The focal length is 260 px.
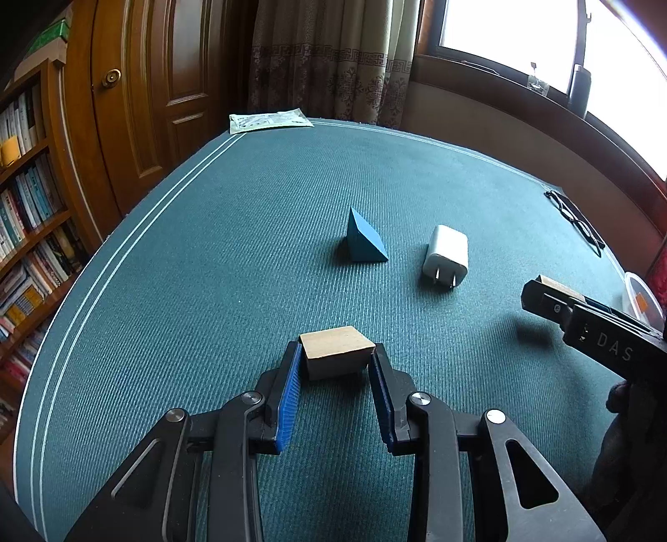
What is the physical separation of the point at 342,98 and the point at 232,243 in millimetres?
795

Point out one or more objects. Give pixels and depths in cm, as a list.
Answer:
- blue wedge (363, 240): 16.4 cm
- pale wooden block (337, 348): 11.6 cm

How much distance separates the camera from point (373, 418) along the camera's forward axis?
0.363 feet

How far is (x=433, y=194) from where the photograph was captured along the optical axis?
26.6 cm

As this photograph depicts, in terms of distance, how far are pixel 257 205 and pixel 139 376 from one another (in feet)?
0.549

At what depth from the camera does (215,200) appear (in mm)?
215

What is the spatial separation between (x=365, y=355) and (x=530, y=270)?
0.204m

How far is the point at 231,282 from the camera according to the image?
156 mm

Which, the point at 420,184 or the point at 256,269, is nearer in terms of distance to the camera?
the point at 256,269

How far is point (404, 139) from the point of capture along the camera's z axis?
39.5cm

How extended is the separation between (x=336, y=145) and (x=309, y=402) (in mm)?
335

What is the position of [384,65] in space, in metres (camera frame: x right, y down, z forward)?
(0.159, -0.676, 0.573)

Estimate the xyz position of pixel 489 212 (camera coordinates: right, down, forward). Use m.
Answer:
(0.188, -0.085, 0.261)

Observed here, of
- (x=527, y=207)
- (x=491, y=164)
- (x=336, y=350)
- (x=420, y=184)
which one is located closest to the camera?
(x=336, y=350)

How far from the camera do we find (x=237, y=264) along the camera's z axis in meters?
0.166

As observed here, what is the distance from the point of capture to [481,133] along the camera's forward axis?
610 mm

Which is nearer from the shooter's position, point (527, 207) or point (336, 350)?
point (336, 350)

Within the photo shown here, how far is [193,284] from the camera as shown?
0.150 metres
